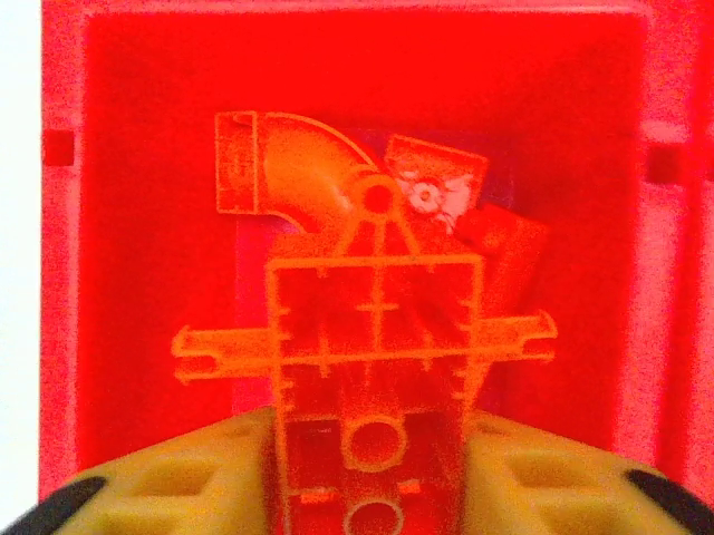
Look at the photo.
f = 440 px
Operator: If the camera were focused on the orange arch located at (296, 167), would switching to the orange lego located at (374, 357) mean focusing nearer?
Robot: Yes.
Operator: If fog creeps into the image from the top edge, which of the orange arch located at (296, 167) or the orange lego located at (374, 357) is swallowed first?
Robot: The orange arch.
